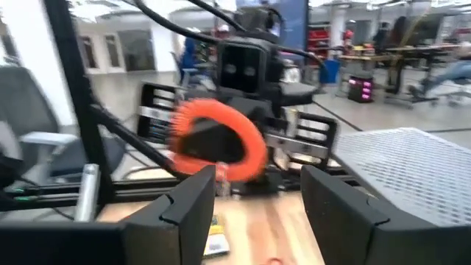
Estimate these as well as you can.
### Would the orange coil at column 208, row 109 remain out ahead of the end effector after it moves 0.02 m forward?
yes

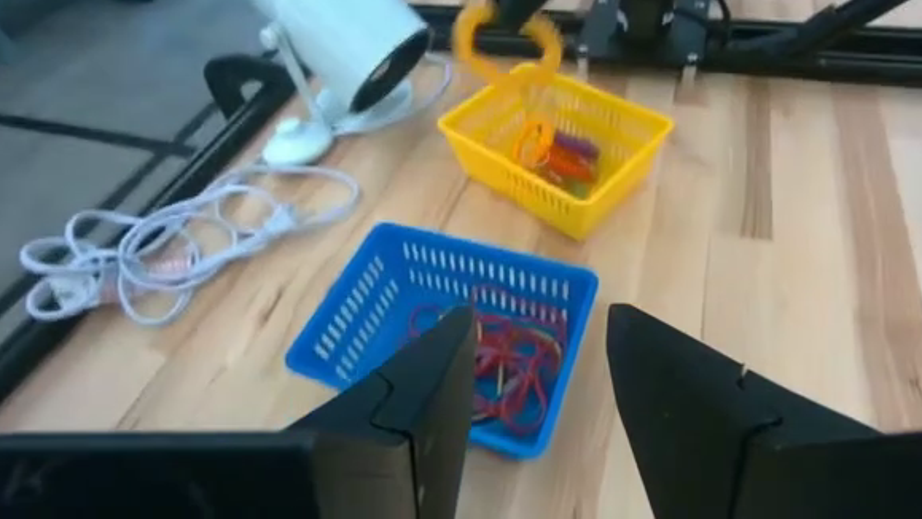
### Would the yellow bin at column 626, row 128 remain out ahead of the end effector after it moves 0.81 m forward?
no

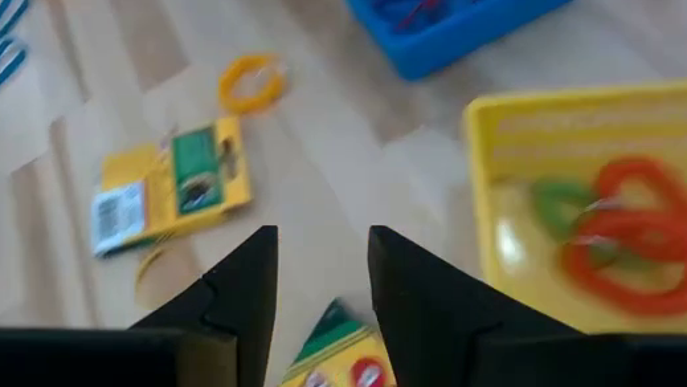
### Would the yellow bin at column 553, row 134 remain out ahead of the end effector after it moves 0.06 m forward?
yes

